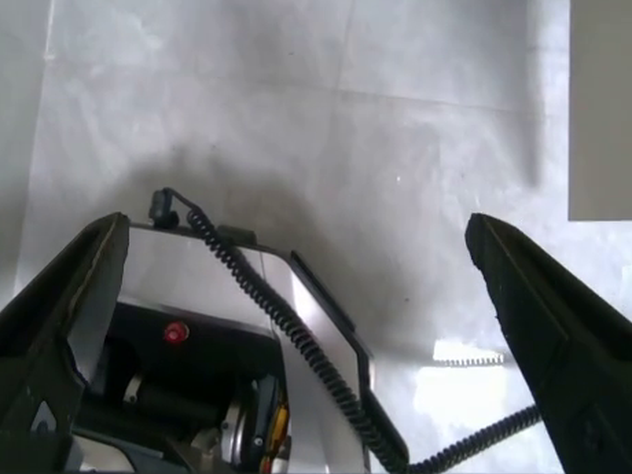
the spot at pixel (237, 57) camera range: 77.0 centimeters
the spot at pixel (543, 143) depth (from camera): 71.5 centimeters
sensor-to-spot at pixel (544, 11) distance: 71.5 centimeters
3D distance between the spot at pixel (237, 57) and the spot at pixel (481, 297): 56.7 centimeters
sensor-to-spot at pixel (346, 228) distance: 74.7 centimeters
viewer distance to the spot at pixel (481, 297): 73.1 centimeters
